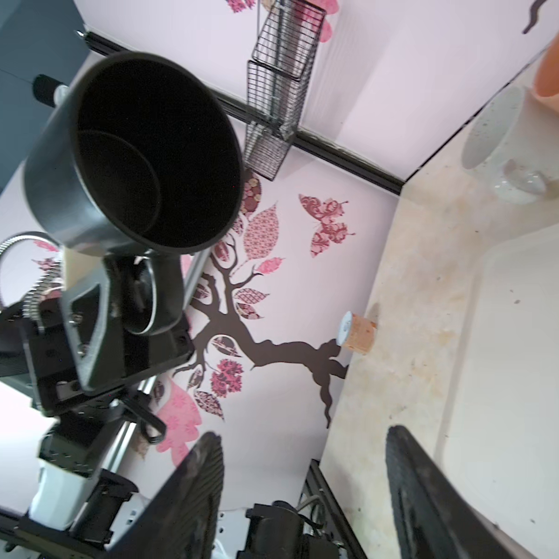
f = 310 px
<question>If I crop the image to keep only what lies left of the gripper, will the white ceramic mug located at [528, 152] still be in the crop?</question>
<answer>no</answer>
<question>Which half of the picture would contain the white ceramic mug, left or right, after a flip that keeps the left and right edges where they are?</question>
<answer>right</answer>
